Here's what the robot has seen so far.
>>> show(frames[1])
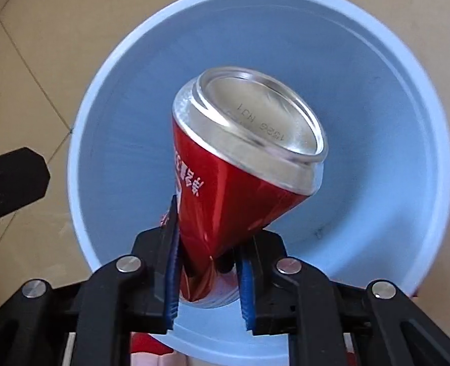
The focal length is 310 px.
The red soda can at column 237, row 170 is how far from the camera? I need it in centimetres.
roughly 7.7 cm

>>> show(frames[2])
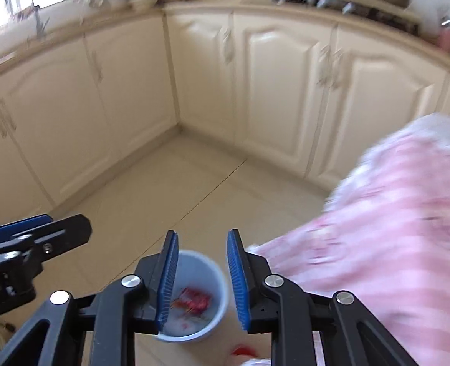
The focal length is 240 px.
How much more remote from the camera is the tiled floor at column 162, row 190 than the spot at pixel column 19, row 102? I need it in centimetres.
roughly 52.4 cm

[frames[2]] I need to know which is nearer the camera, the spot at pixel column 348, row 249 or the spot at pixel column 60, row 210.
the spot at pixel column 348, row 249

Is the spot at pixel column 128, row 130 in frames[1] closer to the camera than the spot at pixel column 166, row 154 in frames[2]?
yes

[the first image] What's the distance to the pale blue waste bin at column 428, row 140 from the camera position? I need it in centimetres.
roughly 17.0 cm

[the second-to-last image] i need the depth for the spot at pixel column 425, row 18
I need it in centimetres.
roughly 35.9 cm

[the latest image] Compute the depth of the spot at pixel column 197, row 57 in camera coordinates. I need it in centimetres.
roughly 100.0 cm

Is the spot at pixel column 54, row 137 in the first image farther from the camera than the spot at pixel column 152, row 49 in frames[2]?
no

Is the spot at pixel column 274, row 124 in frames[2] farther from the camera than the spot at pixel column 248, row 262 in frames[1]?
yes

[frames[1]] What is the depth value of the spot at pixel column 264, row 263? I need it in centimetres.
roughly 8.8 cm

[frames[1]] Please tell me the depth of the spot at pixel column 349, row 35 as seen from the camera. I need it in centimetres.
roughly 16.4 cm

